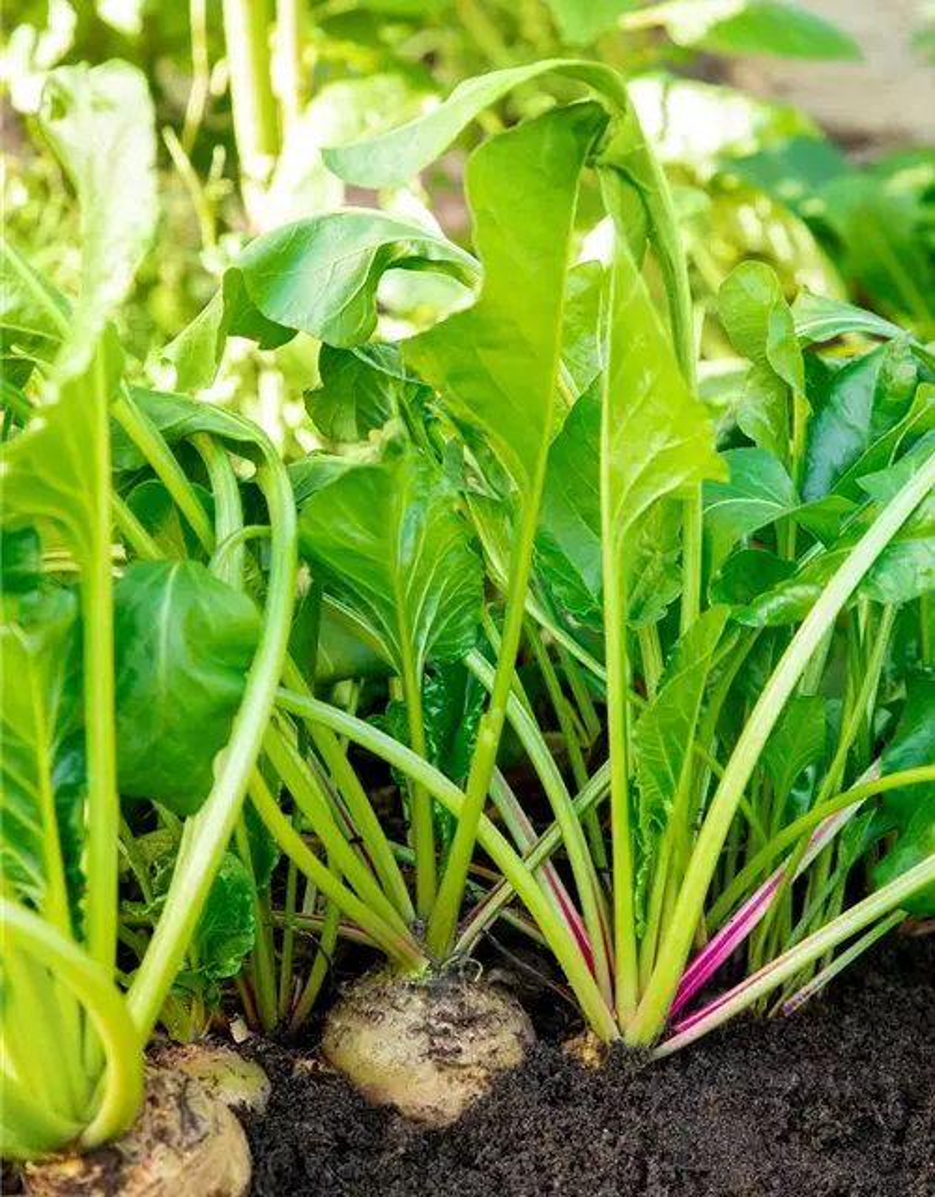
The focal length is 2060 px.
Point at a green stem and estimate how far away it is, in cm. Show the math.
Location: (103, 700)
Opposite edges: (98, 358), (103, 969)
Size in pixels = sqrt((103 - 98)^2 + (969 - 358)^2) = 611 px
Real size: about 25.5 cm
Distance from the camera = focal length * real size / size in pixels = 2060 * 25.5 / 611 = 86.0 cm
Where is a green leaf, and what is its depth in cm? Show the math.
Location: (528, 264)
Opposite edges: (517, 485), (546, 115)
Size in pixels = sqrt((546 - 517)^2 + (485 - 115)^2) = 371 px
Real size: about 16.0 cm
Distance from the camera = focal length * real size / size in pixels = 2060 * 16.0 / 371 = 88.8 cm
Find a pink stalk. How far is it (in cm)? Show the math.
Location: (750, 913)
Opposite edges: (670, 1016), (859, 801)
Size in pixels = sqrt((859 - 670)^2 + (1016 - 801)^2) = 286 px
Real size: about 14.8 cm
Distance from the camera = focal length * real size / size in pixels = 2060 * 14.8 / 286 = 106.6 cm
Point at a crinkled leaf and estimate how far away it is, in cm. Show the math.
Location: (103, 180)
Opposite edges: (81, 367), (103, 64)
Size in pixels = sqrt((103 - 81)^2 + (367 - 64)^2) = 304 px
Real size: about 12.9 cm
Distance from the camera = focal length * real size / size in pixels = 2060 * 12.9 / 304 = 87.4 cm
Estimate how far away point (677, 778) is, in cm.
99.3
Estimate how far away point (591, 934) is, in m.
1.051
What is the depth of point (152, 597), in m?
0.873
